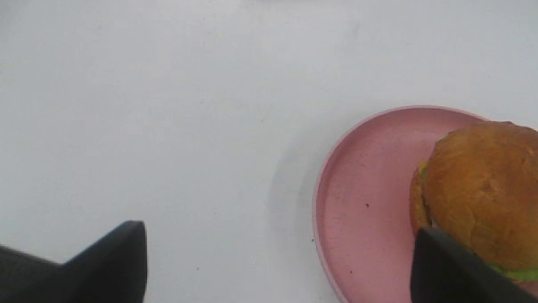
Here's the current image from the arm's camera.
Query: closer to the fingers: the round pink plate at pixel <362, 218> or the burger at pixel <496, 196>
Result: burger
